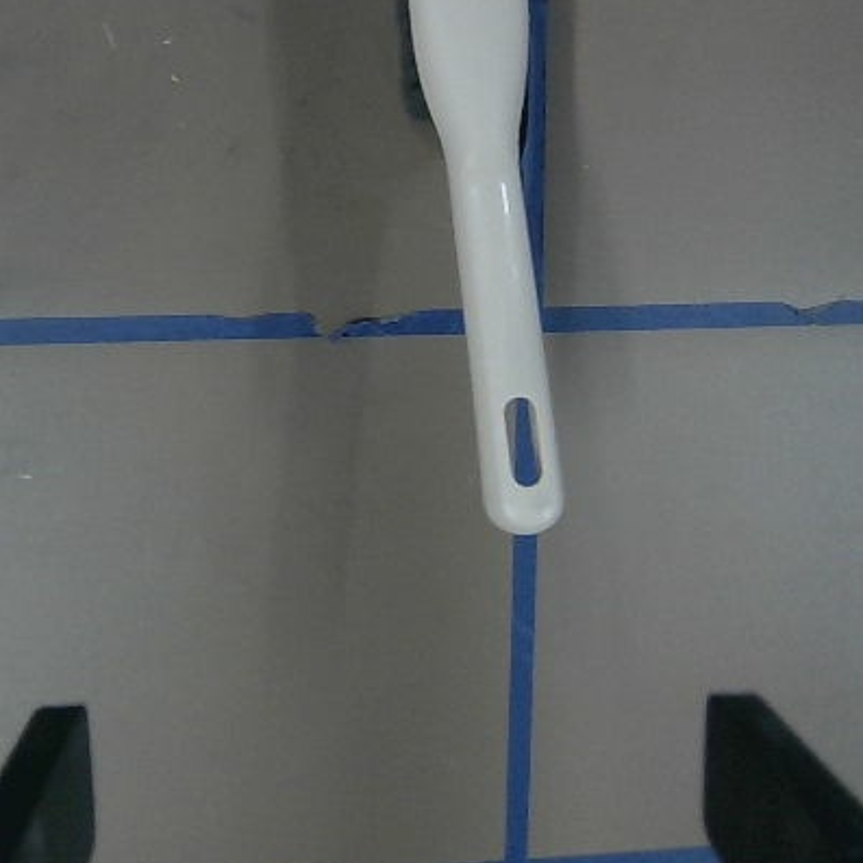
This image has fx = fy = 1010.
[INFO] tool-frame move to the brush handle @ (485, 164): Right by 4.1 cm; up by 10.3 cm; forward by 17.1 cm
